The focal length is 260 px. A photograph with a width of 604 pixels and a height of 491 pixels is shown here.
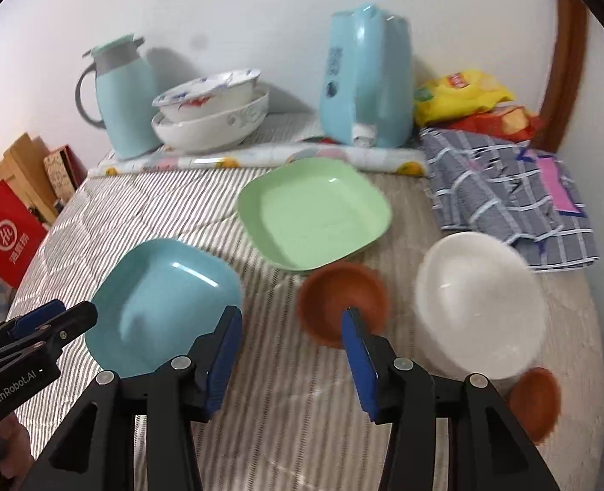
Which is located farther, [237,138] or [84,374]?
[237,138]

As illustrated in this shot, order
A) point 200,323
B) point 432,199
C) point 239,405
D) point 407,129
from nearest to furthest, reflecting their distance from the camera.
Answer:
point 239,405 → point 200,323 → point 432,199 → point 407,129

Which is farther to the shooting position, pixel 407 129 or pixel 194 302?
pixel 407 129

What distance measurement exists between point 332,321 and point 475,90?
1.289 ft

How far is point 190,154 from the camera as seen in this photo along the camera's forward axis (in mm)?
354

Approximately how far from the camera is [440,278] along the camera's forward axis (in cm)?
18.8

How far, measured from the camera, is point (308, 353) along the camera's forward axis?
200mm

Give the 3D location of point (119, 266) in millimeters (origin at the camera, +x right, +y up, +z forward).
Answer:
(-178, -21, 212)

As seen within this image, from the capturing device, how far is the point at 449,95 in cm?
31.1

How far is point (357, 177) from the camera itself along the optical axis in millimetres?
283

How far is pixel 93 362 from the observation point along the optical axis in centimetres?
18.8

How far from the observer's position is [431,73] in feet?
1.181

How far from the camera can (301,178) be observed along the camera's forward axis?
0.309m

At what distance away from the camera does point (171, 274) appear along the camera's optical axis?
0.772 feet

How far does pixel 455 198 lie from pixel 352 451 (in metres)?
0.255

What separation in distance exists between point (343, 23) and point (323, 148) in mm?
174

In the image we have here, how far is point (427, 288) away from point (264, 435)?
0.160 meters

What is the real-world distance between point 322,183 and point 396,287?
0.153 meters

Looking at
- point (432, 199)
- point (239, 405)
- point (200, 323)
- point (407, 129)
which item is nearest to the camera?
point (239, 405)

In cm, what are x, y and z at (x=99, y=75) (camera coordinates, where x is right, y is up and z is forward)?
(-34.5, 29.5, 27.8)

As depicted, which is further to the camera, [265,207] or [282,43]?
[282,43]

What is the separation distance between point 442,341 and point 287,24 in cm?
48.6

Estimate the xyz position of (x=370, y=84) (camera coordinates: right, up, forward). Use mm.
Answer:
(72, 167, 229)
